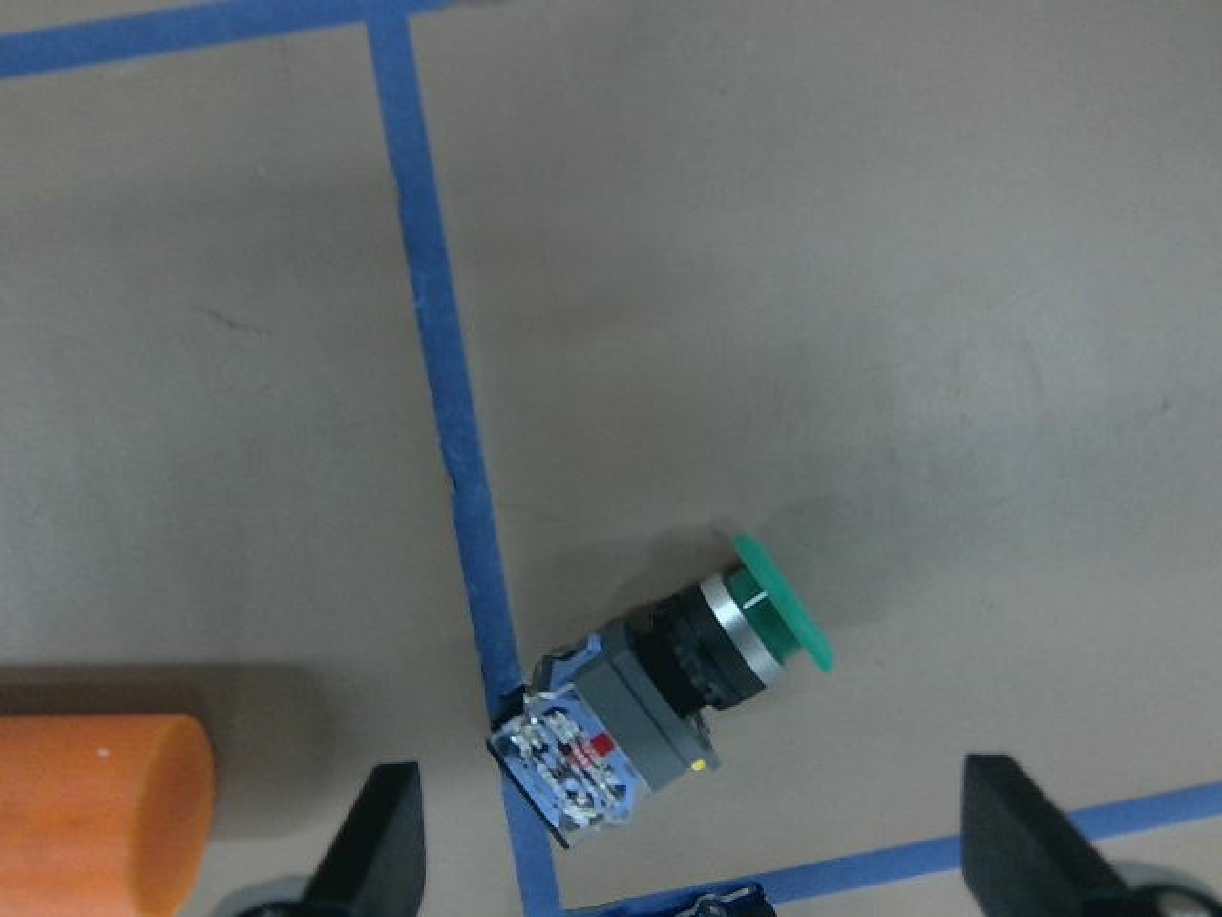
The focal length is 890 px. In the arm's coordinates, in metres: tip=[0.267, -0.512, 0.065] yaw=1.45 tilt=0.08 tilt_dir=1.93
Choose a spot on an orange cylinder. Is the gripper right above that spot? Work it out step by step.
Orange cylinder: at (104, 793)
Spot straight below the gripper: (657, 695)
Gap right in the picture ≈ -0.119 m
Gap up in the picture ≈ -0.011 m
Picture right, in the arm's axes = (cos(yaw), sin(yaw)) = (cos(1.45), sin(1.45)) = (0.121, 0.993)
Picture up, in the arm's axes = (-sin(yaw), cos(yaw)) = (-0.993, 0.121)
Move = gap right * picture right + gap up * picture up = -0.119 * (0.121, 0.993) + (-0.011) * (-0.993, 0.121) = (-0.003, -0.119) m
Goal = tip + move = (0.267, -0.512) + (-0.003, -0.119) = (0.264, -0.631) m
Length of the move = sqrt((-0.003)^2 + (-0.119)^2) = 0.119 m
Lined up (within 0.02 m)? 0.119 >= 0.02, so no
